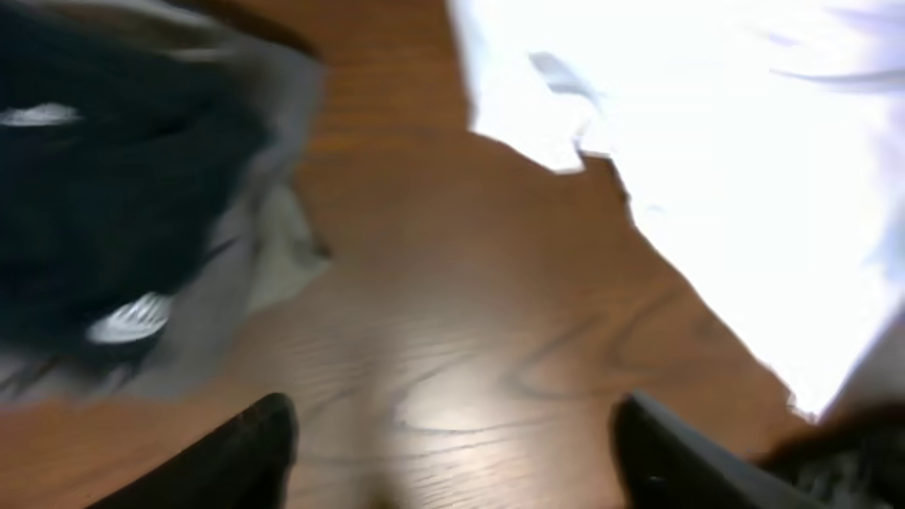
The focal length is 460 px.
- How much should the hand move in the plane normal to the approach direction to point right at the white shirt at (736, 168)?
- 25.6 centimeters to the right, 4.0 centimeters down
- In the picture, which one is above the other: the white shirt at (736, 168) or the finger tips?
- the white shirt at (736, 168)
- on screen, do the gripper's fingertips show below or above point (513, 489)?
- above
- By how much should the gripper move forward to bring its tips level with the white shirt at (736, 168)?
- 33.9 centimeters
